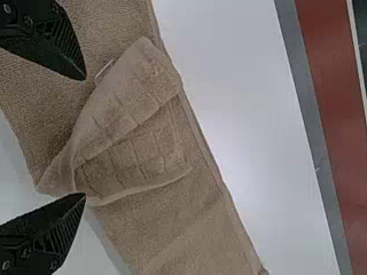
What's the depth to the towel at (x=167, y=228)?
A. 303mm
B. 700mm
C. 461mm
A
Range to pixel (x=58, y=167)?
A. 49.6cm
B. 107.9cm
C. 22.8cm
C
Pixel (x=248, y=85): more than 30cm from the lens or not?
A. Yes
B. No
A
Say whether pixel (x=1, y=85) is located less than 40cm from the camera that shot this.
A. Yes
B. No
A
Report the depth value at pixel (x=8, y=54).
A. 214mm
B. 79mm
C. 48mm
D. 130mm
A
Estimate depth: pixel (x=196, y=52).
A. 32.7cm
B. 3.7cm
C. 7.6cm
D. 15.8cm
A
